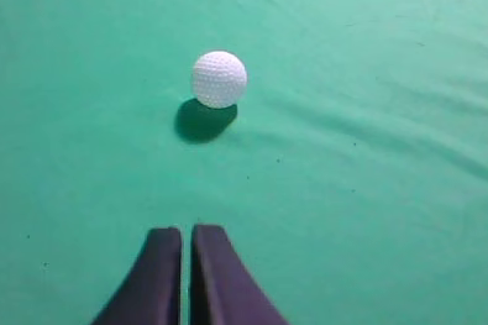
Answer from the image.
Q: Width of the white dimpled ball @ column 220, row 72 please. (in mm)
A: 37 mm
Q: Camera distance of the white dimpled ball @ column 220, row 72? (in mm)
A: 411 mm
